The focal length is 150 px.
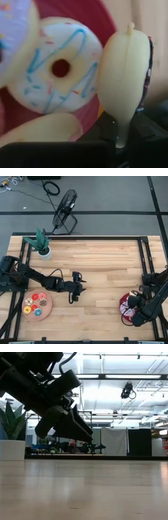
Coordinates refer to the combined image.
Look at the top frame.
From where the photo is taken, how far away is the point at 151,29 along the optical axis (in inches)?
7.14

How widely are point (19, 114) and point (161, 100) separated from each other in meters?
0.186

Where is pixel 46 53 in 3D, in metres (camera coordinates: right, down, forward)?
(-0.024, -0.020, 0.104)

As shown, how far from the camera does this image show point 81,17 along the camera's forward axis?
0.460 ft

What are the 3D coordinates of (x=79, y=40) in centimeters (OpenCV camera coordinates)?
(-0.3, -3.0, 10.7)

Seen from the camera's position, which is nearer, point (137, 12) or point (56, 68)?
point (56, 68)

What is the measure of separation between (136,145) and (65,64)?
0.078 m

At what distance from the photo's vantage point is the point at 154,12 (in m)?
0.175

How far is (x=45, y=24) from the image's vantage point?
10.0cm

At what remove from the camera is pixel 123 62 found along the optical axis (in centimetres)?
7.7

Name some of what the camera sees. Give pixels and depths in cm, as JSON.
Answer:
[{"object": "chocolate-iced donut", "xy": [125, 80], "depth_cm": 7.6}]

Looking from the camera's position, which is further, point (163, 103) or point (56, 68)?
point (163, 103)

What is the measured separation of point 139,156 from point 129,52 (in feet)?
0.164

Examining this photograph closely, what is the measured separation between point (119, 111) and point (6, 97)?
0.298ft

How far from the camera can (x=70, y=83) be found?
0.117 meters

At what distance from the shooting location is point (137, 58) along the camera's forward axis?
0.075 m

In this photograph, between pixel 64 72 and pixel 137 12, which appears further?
pixel 137 12

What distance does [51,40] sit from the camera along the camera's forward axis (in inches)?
4.02
